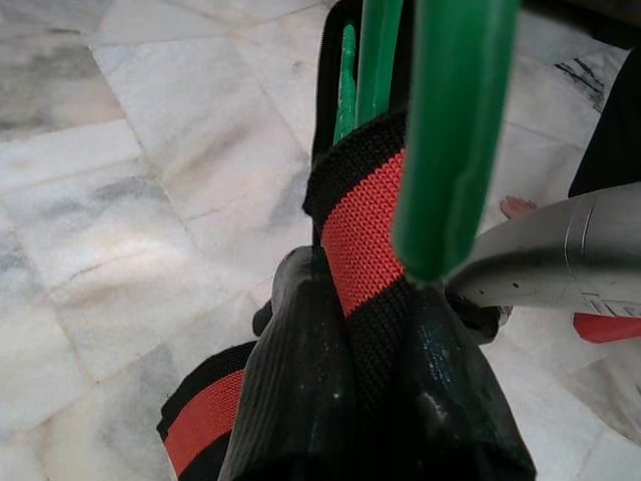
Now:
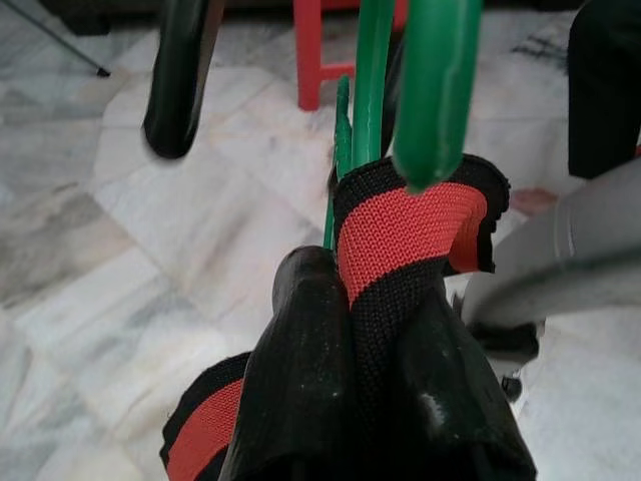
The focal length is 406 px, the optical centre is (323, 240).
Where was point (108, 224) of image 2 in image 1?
[101, 88]
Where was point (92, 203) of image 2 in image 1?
[90, 60]
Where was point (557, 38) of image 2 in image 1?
[600, 70]
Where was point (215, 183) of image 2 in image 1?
[226, 86]
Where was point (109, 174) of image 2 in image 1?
[117, 36]
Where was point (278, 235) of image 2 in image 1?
[273, 160]
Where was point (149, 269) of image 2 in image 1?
[132, 147]
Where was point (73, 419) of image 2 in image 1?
[10, 268]
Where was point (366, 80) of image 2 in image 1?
moved
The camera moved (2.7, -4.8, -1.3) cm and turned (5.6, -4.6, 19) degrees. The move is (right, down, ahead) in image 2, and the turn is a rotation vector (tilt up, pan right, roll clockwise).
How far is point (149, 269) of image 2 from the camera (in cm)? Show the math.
Match in image 1: (132, 147)
Lens distortion: small
With the camera's turn undone = (132, 147) rotated by (-5.6, 4.6, -19) degrees = (159, 248)
Parallax in y = 248 - 269 = -21 px
Pixels from centre = 248 - 240 = 8 px
Depth = (focal length * move down - pixels from centre * move ahead) / parallax = (406 * (-4.8) - 8 * (-1.3)) / (-21) = (-1948.8 - (-10.4)) / (-21) = -1938.4 / (-21) = 92.3 cm
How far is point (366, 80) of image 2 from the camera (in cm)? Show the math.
Match in image 1: it moved, so can't triangulate
Estimated depth: about 11.0 cm
